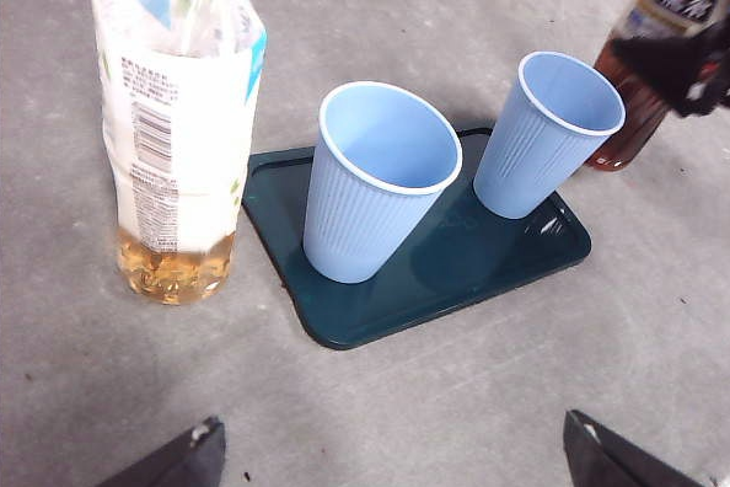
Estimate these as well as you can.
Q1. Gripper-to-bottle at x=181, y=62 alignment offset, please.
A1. left 0.077 m and up 0.079 m

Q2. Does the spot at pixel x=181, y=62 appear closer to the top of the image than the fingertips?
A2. yes

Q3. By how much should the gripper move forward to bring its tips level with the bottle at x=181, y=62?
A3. 0.109 m

